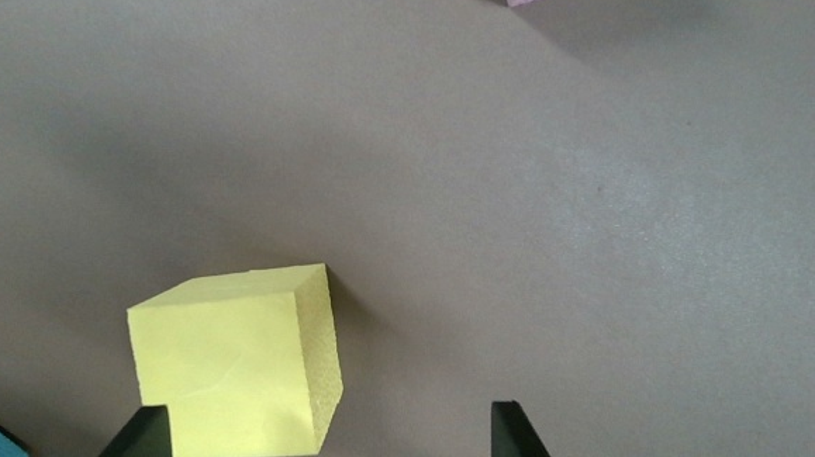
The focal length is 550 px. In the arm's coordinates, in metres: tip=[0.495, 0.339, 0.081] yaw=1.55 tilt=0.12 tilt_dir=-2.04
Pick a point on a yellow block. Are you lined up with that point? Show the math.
Yellow block: at (238, 356)
Going straight down, the gripper lands at: (363, 330)
Offset right in the image ≈ -0.038 m
Offset up in the image ≈ 0.006 m (as if seen from straight overhead; perspective puts the point's pixel below the landing spot)
Image right, in the arm's axes = (cos(yaw), sin(yaw)) = (cos(1.55), sin(1.55)) = (0.021, 1.000)
Image up, in the arm's axes = (-sin(yaw), cos(yaw)) = (-1.000, 0.021)
Move = offset right * image right + offset up * image up = -0.038 * (0.021, 1.000) + 0.006 * (-1.000, 0.021) = (-0.007, -0.038) m
New position = tip + move = (0.495, 0.339) + (-0.007, -0.038) = (0.488, 0.301) m
Distance to move = sqrt((-0.007)^2 + (-0.038)^2) = 0.039 m
Lined up (within 0.02 m)? 0.039 >= 0.02, so no
